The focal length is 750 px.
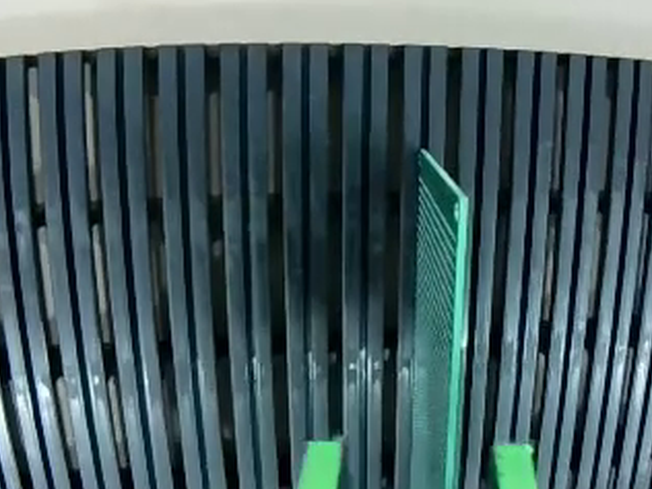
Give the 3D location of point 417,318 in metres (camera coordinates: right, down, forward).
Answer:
(0.025, 0.021, 0.203)

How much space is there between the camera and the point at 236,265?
0.198 metres

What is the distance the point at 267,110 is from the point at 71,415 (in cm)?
10.4

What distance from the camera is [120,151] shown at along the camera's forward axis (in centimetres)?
19.1

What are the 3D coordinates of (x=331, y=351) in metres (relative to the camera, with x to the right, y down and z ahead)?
(0.001, 0.031, 0.211)

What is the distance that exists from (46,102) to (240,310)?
0.077 metres

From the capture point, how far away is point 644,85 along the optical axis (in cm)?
19.9

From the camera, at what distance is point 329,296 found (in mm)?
207

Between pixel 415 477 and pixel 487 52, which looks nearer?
pixel 487 52

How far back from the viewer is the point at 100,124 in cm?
18.5

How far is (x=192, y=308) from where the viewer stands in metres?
0.203

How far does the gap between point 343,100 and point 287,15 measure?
35mm

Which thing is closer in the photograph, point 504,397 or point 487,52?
point 487,52

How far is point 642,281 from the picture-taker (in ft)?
0.705

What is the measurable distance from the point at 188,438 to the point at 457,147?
0.113m

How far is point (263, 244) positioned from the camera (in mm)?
198
